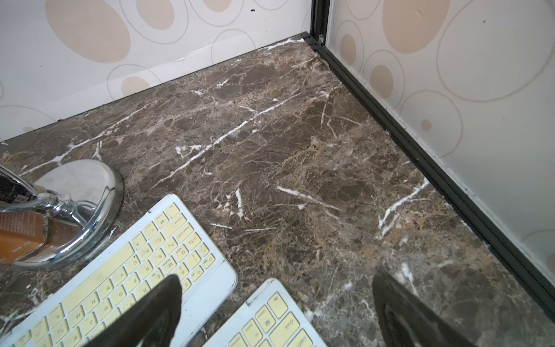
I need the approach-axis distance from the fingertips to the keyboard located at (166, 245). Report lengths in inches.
Counting only the direction the gripper points, the keyboard located at (166, 245) is ahead of the jaw tips by 4.4 in.
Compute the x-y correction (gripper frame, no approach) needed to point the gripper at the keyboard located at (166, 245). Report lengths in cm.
To center the keyboard located at (166, 245) on the tool axis, the gripper moves 13.5 cm to the left and 9.1 cm down.
